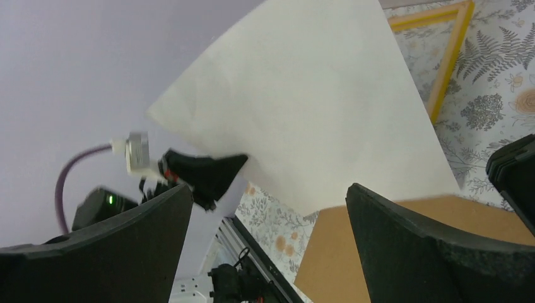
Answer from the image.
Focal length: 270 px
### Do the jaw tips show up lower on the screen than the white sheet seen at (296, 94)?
Yes.

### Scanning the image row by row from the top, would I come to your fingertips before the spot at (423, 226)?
Yes.

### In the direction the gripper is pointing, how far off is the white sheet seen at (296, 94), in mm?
196 mm.

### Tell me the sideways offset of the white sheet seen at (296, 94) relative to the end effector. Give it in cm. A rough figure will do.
Right 3 cm.

